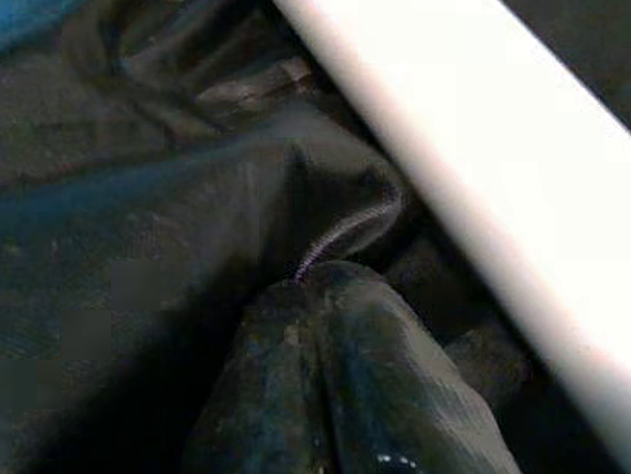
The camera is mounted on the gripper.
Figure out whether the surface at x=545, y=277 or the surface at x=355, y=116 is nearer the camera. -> The surface at x=545, y=277 is nearer.
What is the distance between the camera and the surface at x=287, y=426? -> About 6 cm.
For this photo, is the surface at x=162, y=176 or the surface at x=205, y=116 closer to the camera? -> Going with the surface at x=162, y=176.
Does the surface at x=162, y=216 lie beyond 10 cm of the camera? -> no
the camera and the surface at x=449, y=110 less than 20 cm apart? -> yes
